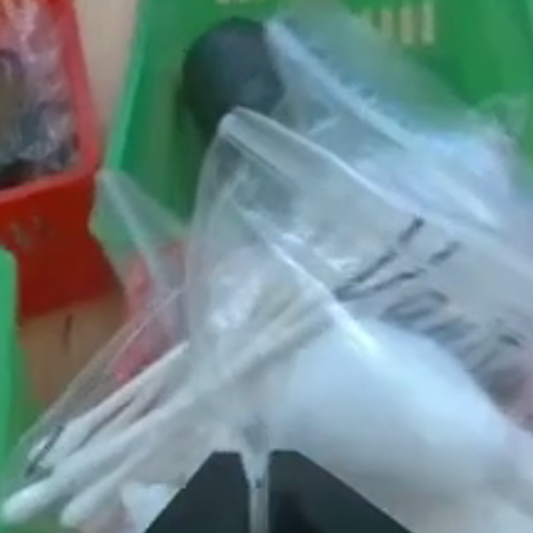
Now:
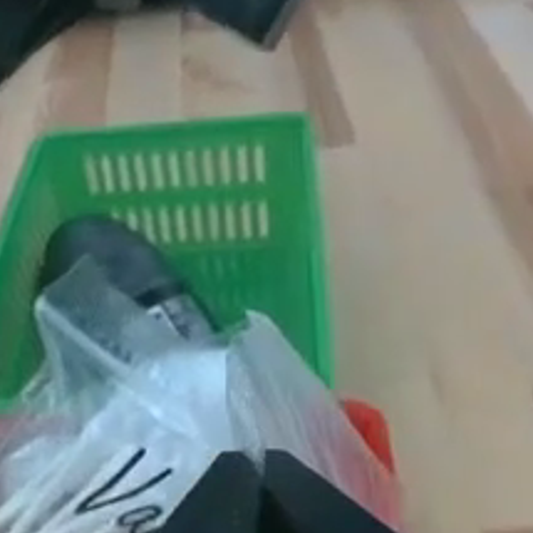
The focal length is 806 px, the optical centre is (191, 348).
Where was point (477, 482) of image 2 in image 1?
out of view
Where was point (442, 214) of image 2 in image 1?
out of view
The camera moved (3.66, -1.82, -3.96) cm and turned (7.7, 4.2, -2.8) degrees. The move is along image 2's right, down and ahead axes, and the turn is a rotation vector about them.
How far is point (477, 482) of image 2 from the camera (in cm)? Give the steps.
Same point in image 1: out of view, so can't triangulate
Depth ≈ 25.7 cm
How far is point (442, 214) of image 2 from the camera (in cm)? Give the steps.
Same point in image 1: out of view, so can't triangulate
Depth ≈ 35.6 cm
